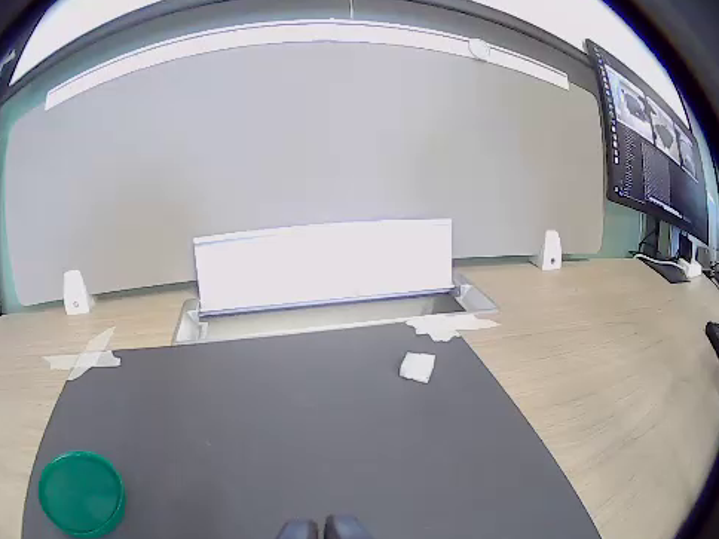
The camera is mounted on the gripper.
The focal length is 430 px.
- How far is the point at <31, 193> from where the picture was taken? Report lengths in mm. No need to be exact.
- Its depth is about 378 mm.
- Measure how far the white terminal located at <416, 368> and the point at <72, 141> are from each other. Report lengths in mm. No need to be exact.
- Somewhere around 492 mm.
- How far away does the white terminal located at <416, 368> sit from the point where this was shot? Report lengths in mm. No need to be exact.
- Roughly 329 mm from the viewpoint.
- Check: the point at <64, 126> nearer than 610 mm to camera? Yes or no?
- Yes.
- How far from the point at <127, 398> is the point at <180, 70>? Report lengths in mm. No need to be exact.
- It comes to 367 mm.
